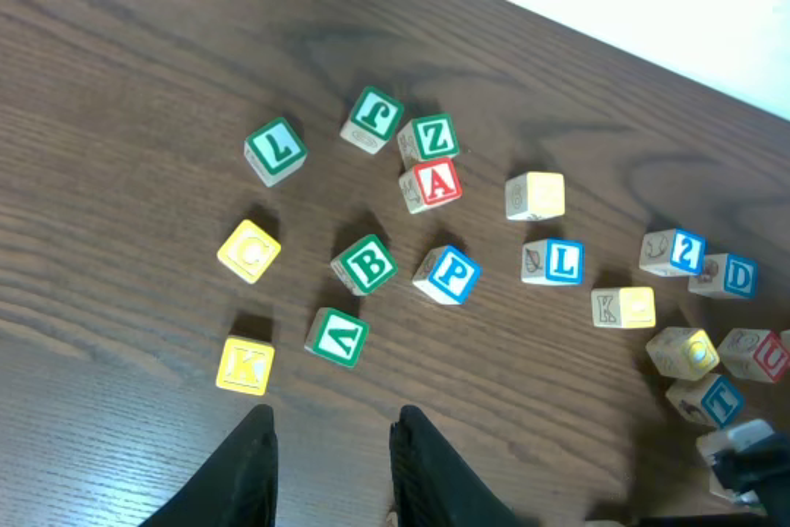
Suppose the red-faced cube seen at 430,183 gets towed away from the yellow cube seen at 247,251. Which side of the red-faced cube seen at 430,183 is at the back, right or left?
left
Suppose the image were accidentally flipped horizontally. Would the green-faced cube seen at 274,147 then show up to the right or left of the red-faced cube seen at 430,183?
right
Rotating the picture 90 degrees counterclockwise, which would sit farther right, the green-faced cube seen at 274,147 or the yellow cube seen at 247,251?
the yellow cube
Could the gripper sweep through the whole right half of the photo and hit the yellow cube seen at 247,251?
no
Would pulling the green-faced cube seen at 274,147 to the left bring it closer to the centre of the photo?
no
